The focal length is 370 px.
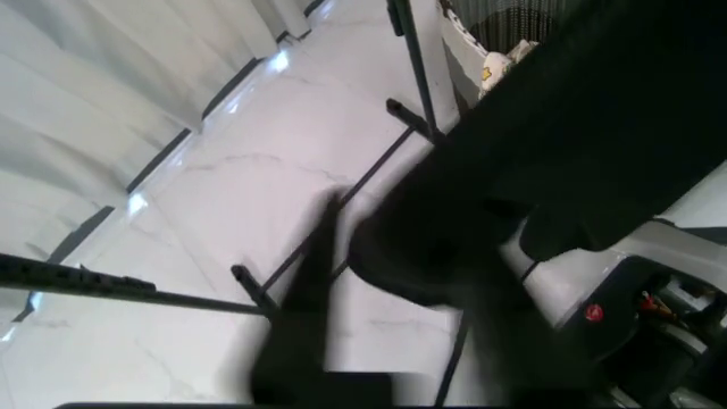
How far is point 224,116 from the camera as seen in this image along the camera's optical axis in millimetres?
1398

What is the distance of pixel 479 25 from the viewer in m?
1.040

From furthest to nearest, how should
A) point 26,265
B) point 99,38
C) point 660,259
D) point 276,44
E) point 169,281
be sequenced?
1. point 276,44
2. point 169,281
3. point 99,38
4. point 660,259
5. point 26,265

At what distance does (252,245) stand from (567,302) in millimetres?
882

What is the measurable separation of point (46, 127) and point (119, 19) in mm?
404

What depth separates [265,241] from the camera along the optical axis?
1168 millimetres

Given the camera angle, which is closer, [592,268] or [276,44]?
[592,268]

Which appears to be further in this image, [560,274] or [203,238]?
[203,238]

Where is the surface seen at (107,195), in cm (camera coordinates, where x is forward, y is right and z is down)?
(130.9, -90.9, -4.0)

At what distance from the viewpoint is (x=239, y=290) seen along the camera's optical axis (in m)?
1.137

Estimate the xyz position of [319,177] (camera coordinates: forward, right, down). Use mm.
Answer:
(1190, -134, -94)

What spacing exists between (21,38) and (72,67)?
0.125 meters

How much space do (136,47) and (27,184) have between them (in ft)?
1.805

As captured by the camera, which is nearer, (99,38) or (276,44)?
(99,38)

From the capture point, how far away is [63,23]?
0.976 meters

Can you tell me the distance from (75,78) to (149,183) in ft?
1.400

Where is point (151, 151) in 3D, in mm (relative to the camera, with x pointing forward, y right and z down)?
(1371, -784, -207)

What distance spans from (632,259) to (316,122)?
96.5 cm

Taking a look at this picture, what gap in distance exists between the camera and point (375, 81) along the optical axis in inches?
49.33

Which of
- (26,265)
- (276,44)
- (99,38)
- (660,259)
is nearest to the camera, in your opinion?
(26,265)

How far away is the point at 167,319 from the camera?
1.171 m

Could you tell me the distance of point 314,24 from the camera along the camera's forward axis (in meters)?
1.421

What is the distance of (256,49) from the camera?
4.477ft
